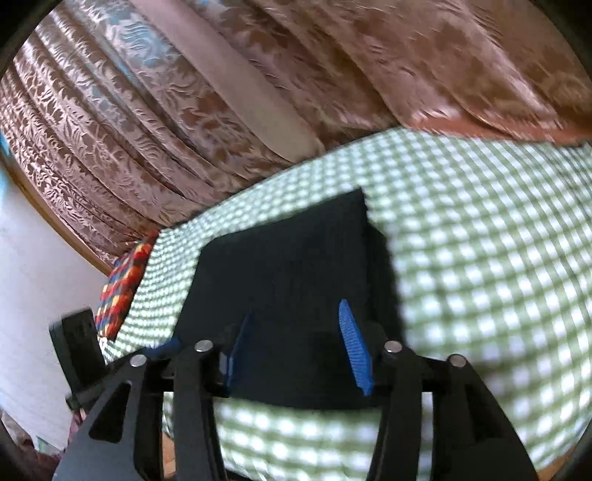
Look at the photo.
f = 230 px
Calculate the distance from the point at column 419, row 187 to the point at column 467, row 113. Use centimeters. ~19.2cm
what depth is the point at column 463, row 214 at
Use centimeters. ~22.0cm
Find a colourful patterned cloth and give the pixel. column 122, row 281
